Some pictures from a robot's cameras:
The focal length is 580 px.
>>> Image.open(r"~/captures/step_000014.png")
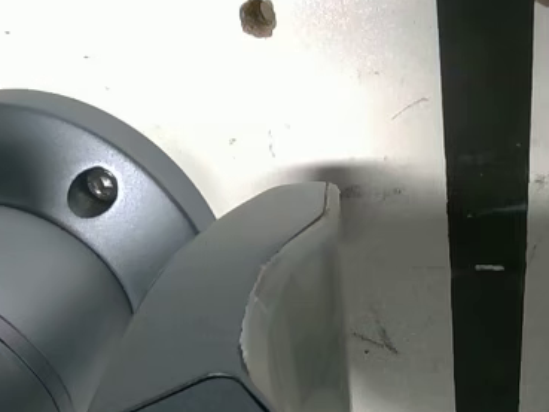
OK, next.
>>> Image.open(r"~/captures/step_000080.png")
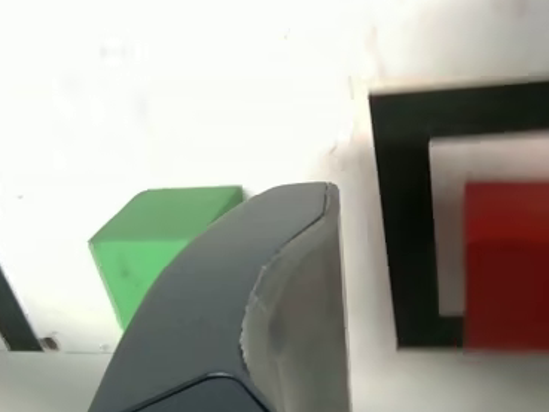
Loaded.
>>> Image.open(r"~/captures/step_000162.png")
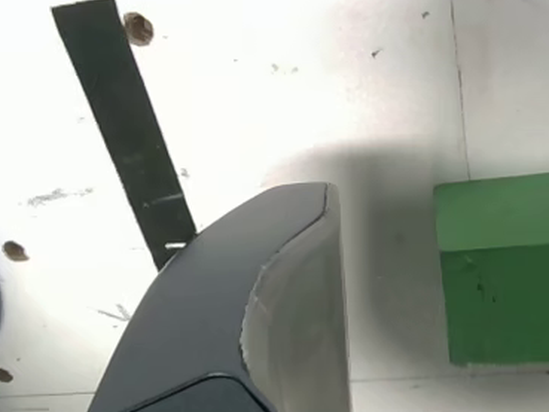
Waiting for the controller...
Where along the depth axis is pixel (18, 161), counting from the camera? 20.3 cm
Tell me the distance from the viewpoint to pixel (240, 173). 18.8 cm
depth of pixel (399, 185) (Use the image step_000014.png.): 14.8 cm
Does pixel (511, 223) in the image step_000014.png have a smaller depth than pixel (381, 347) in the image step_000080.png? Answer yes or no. yes
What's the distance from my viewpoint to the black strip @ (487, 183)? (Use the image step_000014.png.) 14.1 cm
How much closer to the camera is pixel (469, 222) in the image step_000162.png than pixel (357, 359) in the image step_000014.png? 2.9 cm
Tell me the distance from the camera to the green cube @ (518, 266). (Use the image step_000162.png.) 14.1 cm
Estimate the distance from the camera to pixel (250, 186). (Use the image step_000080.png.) 21.4 cm
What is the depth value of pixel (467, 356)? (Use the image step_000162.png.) 15.6 cm
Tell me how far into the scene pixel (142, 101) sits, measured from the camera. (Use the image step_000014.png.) 15.7 cm
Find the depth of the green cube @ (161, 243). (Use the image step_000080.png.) 18.5 cm
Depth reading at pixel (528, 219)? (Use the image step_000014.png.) 14.2 cm
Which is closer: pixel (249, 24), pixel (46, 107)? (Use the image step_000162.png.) pixel (249, 24)
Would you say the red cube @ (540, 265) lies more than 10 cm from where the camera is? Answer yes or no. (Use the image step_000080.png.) yes
